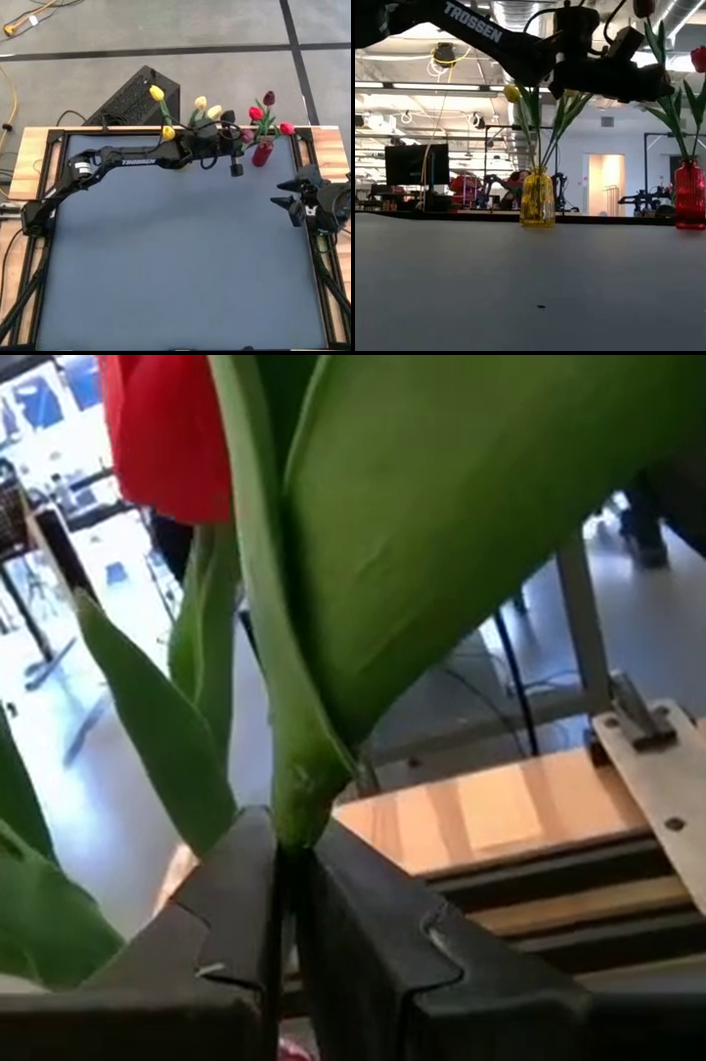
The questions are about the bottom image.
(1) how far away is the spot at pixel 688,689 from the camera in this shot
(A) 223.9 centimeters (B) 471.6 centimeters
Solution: A
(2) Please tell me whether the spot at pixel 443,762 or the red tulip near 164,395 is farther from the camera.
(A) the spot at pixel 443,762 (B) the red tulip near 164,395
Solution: A
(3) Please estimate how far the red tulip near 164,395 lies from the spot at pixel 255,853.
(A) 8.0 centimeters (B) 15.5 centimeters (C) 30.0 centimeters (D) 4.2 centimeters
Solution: A
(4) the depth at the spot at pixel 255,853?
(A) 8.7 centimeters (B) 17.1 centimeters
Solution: A
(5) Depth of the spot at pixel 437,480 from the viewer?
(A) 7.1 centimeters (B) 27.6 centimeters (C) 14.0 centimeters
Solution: A
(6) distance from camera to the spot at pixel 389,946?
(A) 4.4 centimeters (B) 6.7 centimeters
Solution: B
